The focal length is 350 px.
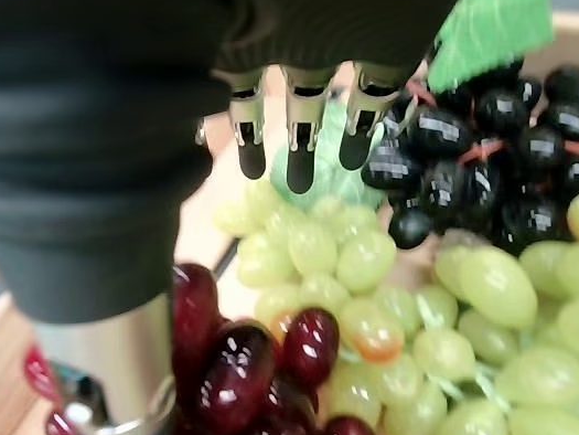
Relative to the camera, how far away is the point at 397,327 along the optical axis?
0.138 meters

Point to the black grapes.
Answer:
(470, 157)

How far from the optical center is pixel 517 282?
0.456ft

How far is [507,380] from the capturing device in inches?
5.18

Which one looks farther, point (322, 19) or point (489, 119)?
point (489, 119)

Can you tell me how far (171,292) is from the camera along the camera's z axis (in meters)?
0.066

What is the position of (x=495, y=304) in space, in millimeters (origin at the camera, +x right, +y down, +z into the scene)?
(78, 34, 140)

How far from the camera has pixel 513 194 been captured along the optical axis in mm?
187

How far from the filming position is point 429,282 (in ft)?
0.619

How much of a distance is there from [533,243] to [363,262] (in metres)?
0.078

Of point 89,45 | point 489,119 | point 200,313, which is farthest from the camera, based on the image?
point 489,119

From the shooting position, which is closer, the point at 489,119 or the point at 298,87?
the point at 298,87

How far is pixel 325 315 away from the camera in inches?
5.37

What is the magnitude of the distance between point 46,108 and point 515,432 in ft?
0.519

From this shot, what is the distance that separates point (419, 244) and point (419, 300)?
0.045 meters

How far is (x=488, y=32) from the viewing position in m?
0.160

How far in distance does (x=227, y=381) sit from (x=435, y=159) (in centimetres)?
15.7

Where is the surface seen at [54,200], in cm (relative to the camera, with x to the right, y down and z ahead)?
(-3.3, -0.2, 4.6)
